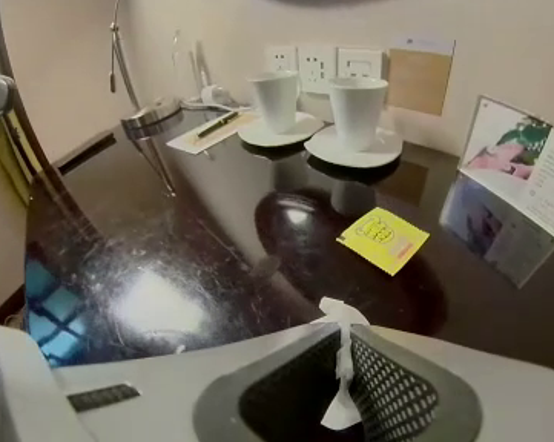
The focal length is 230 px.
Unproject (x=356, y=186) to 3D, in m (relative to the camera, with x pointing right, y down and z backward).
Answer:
(0.094, -0.041, -0.263)

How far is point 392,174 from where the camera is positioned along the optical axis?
26.9 centimetres

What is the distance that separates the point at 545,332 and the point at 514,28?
35.3 cm

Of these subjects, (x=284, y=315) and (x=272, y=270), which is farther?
(x=272, y=270)

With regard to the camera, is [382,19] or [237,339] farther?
[382,19]

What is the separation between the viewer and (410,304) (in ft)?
0.489

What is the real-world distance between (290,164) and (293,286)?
0.619ft

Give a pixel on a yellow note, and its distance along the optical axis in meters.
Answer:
(384, 241), 0.195 meters

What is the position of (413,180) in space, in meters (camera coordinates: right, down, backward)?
(0.169, -0.051, -0.253)

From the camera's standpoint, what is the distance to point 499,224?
173mm

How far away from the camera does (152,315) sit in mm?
193

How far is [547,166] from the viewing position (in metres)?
0.131

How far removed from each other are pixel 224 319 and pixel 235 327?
0.011m

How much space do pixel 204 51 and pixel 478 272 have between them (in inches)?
32.17

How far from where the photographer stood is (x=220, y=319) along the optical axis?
17.9cm

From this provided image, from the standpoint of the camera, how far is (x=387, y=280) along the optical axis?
0.169 metres

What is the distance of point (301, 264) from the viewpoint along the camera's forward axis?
7.85 inches

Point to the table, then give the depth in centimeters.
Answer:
(163, 269), 22.7 centimeters

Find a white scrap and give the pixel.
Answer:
(341, 379)

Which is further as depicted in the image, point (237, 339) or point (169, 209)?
point (169, 209)
